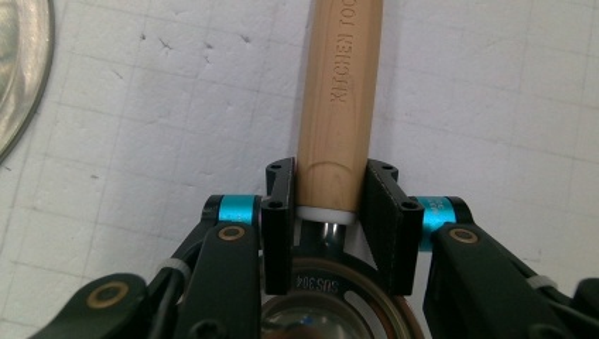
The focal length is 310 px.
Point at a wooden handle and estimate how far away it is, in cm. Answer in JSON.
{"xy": [348, 19], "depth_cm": 8.9}
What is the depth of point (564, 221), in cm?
11.1
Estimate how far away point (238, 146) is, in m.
0.112
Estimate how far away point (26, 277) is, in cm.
10.8
